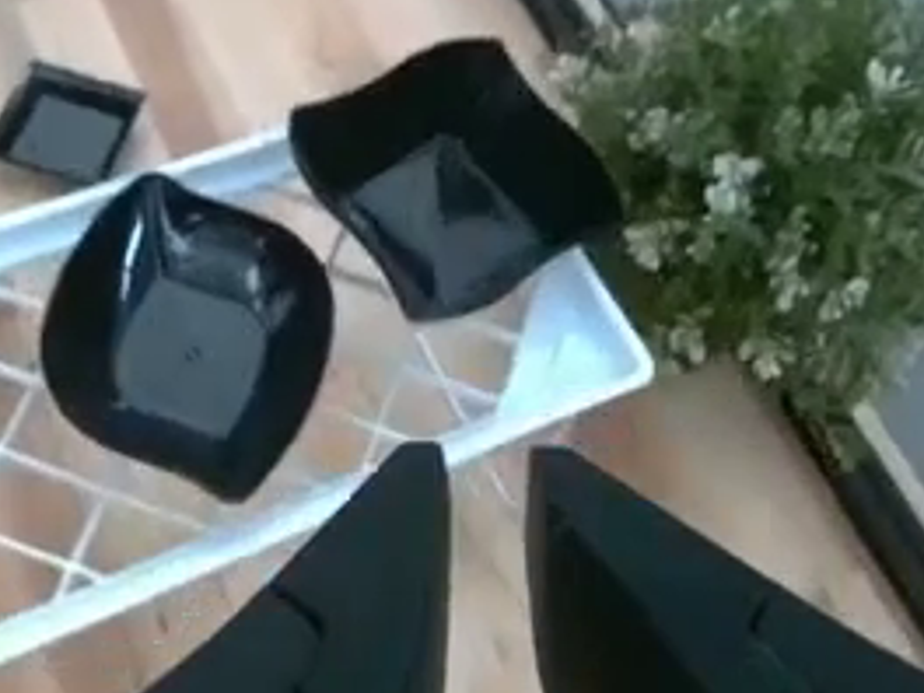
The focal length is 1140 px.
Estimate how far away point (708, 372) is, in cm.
56.9
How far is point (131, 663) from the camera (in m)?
0.46
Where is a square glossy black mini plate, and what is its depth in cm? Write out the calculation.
Position in the image: (64, 127)
Edges: (8, 105), (124, 144)
Size in pixels = sqrt((124 - 8)**2 + (144 - 105)**2) = 122 px
Actual size ~ 6.0 cm
Depth = focal length * actual size / size in pixels = 1140 * 6.0 / 122 = 56.1 cm
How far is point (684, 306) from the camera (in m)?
0.42
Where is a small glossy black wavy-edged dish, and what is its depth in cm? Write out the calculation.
Position in the image: (187, 313)
Edges: (58, 277), (317, 391)
Size in pixels = sqrt((317 - 58)**2 + (391 - 277)**2) = 283 px
Actual size ~ 8.7 cm
Depth = focal length * actual size / size in pixels = 1140 * 8.7 / 283 = 35.0 cm
